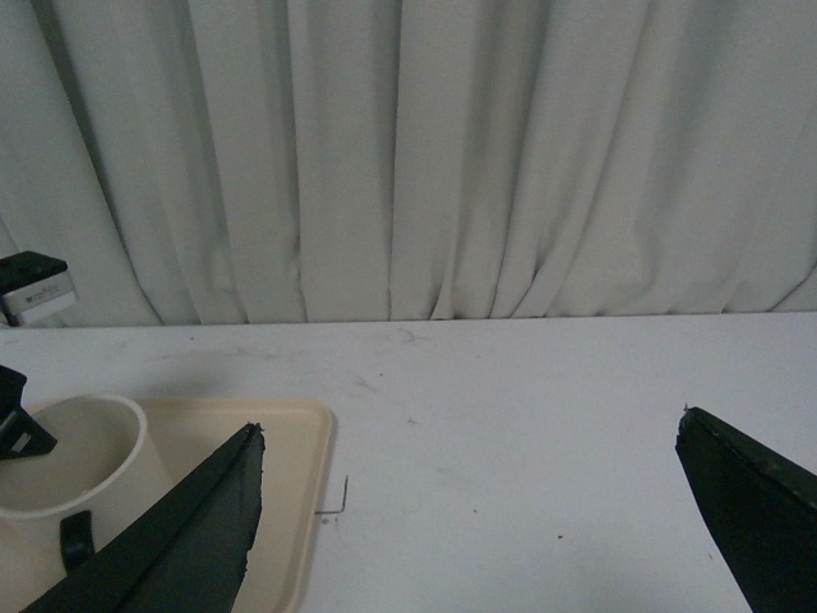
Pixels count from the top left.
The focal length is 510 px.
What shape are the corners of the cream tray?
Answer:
Rounded
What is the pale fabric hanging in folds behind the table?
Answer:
A curtain
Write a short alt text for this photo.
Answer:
A robot gripper's view of a white table with a cream tray and a pale cup on the left, in front of a light curtain.
How far must you still advance to be level with the point at (299, 511)? A rough figure will do.
Answer:
About 19 cm
